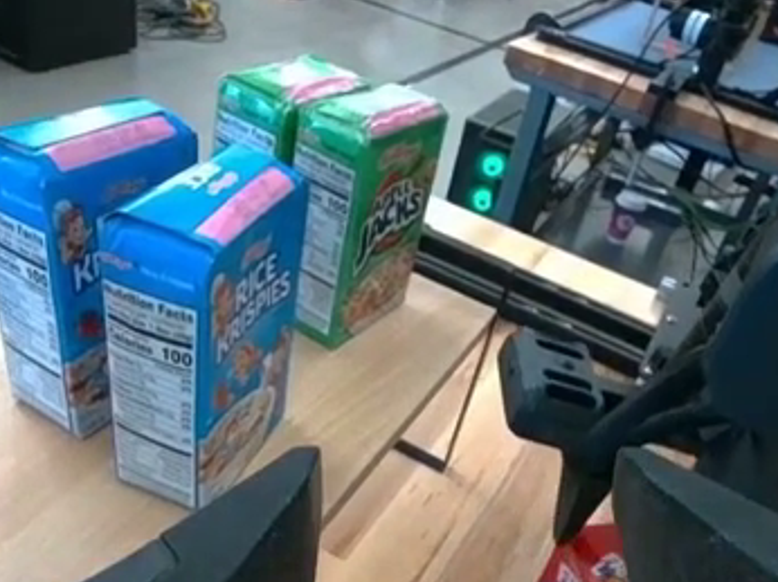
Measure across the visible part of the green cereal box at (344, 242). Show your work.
Actual span ~ 13.3 cm
Endpoints: (322, 343), (380, 89)
Apparent span = sqrt((380 - 322)**2 + (343 - 89)**2) = 261 px
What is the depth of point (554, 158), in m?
2.348
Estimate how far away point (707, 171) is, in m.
2.998
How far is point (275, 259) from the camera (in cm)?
27.6
